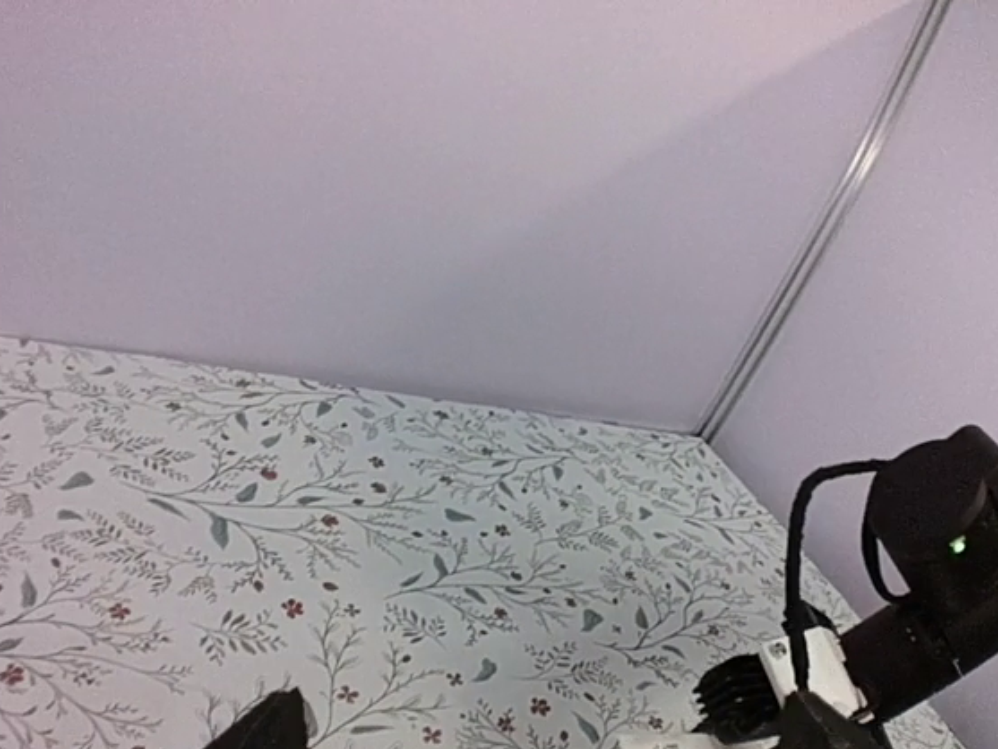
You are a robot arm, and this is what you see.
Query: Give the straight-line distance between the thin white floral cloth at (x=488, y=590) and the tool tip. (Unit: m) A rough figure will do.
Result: Around 0.43 m to the thin white floral cloth.
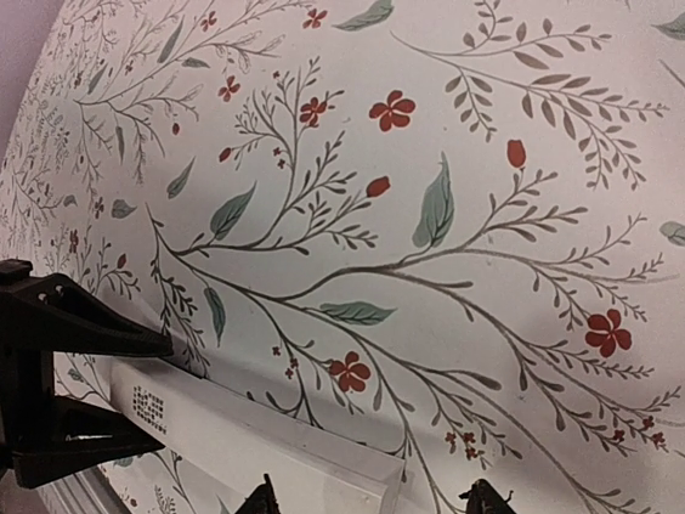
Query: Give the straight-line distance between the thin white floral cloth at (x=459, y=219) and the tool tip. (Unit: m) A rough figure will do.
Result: Around 0.09 m to the thin white floral cloth.
